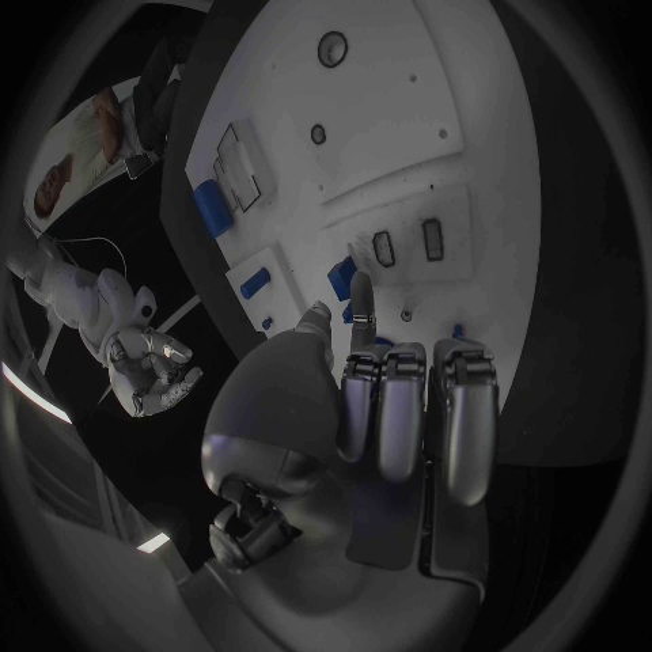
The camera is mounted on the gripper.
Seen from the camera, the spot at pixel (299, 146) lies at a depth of 11.9 centimetres.
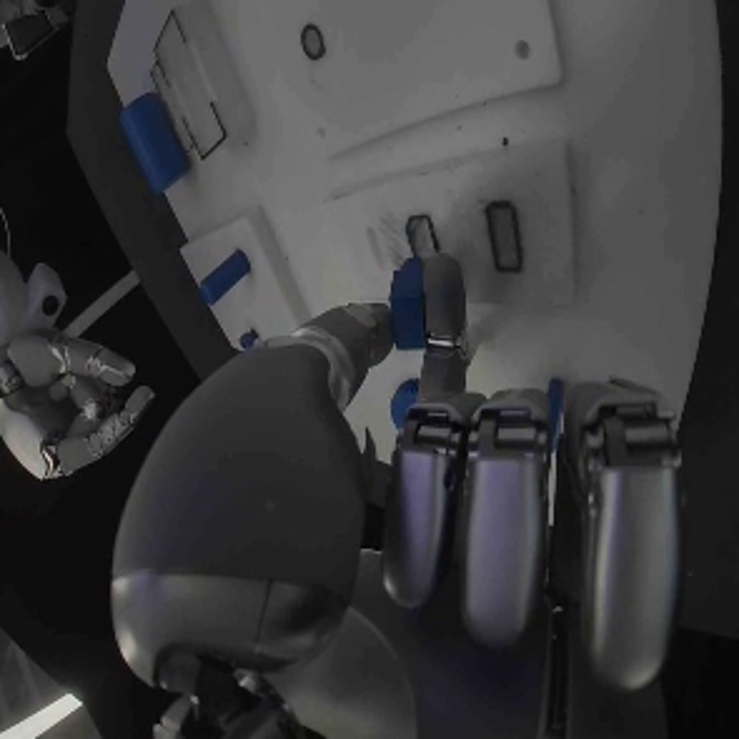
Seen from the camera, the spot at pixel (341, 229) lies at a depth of 17.2 centimetres.
